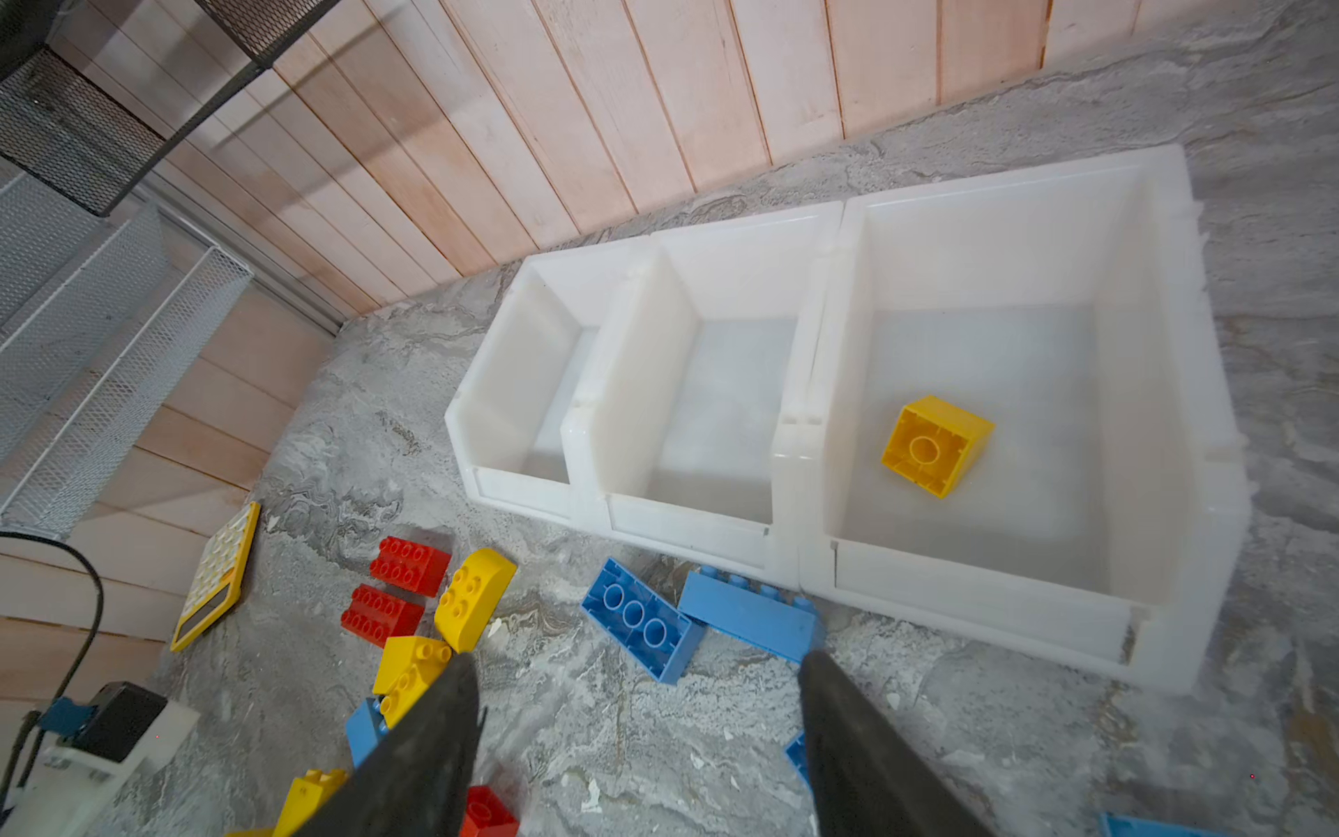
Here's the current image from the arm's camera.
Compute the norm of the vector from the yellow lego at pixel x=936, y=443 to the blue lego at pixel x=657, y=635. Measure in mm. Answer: approximately 165 millimetres
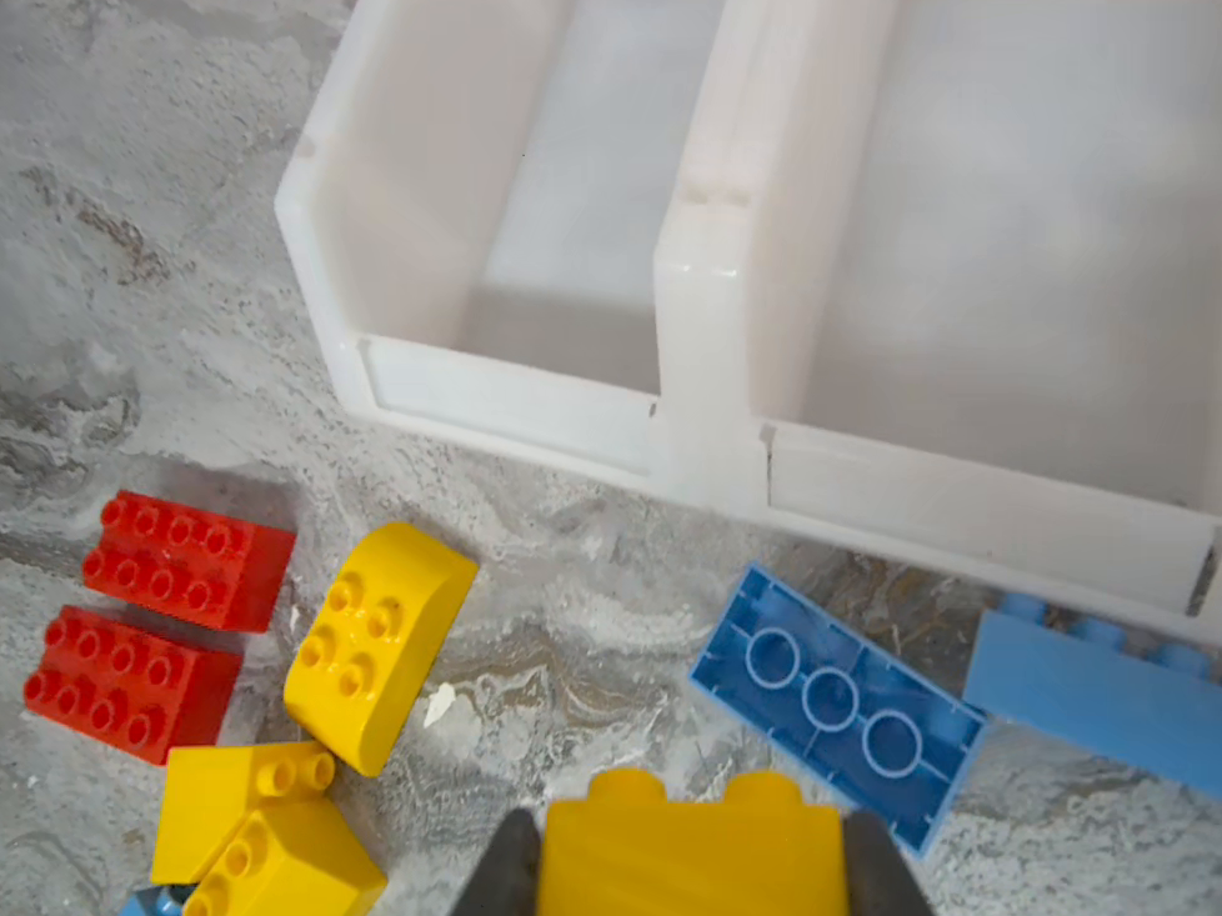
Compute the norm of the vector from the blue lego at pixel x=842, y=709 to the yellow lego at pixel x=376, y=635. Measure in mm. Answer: approximately 130 millimetres
